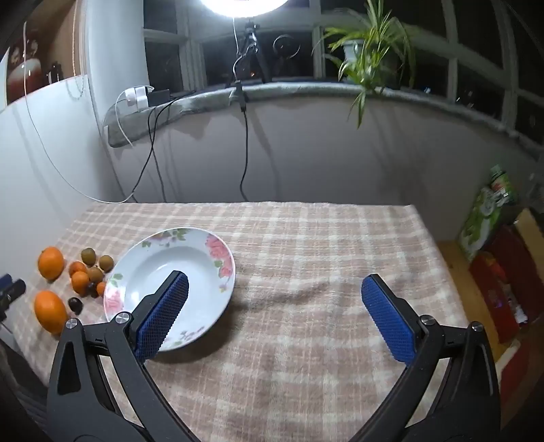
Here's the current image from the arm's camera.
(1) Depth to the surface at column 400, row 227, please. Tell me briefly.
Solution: It's about 29.1 centimetres away.
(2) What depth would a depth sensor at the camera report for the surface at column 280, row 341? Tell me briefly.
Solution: 17.7 centimetres from the camera.
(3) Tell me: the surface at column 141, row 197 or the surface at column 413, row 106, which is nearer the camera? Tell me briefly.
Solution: The surface at column 413, row 106 is in front.
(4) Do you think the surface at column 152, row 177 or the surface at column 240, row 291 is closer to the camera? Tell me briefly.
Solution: The surface at column 240, row 291, I think.
